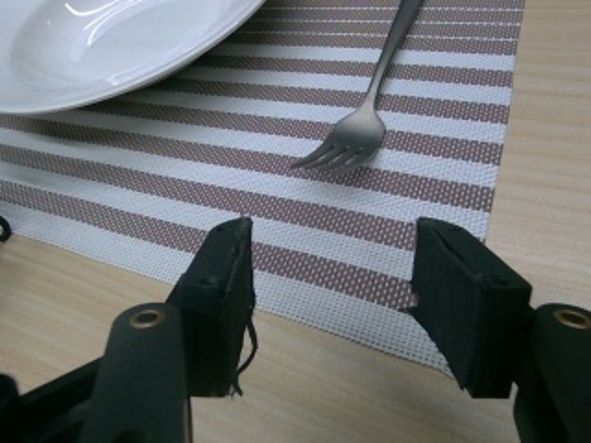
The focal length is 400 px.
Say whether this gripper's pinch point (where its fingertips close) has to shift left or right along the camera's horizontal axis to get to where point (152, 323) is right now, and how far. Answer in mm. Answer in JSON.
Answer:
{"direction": "left", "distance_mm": 33}

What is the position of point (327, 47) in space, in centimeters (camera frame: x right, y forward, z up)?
(1.8, 22.1, 9.7)

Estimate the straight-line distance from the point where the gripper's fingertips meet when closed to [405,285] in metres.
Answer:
0.04

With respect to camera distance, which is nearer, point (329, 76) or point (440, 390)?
point (440, 390)

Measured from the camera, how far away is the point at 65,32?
0.900 ft

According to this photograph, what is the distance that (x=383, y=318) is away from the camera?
0.438ft

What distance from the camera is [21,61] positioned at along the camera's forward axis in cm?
24.2

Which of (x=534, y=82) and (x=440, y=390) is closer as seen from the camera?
(x=440, y=390)

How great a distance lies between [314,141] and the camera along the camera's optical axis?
18.4 centimetres

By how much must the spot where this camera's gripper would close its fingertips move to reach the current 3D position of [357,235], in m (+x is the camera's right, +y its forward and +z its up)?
(0.014, 0.040, 0.001)

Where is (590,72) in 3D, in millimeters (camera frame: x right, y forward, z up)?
(128, 172, 65)

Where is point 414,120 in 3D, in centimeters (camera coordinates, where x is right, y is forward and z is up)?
(5.3, 17.8, 4.5)

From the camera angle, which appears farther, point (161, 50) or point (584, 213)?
point (161, 50)

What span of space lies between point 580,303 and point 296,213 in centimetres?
10.2

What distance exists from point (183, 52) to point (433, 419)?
175mm

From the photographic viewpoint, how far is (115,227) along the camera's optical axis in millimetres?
182

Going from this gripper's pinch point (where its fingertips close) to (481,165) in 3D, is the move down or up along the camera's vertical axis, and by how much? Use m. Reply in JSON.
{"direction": "up", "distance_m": 0.029}

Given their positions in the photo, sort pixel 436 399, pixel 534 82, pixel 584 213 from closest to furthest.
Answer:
1. pixel 436 399
2. pixel 584 213
3. pixel 534 82

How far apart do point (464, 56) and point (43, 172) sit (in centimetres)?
22.5

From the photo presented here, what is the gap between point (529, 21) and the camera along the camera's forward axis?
0.20 meters

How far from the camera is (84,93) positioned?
18.4cm

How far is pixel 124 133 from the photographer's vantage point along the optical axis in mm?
218

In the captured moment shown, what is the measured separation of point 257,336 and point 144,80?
0.12 m

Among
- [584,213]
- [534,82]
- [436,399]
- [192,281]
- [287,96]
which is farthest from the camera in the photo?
[287,96]

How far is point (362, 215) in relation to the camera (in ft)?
0.52

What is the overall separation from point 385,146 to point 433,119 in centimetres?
2.6

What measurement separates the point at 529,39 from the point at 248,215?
15.9cm
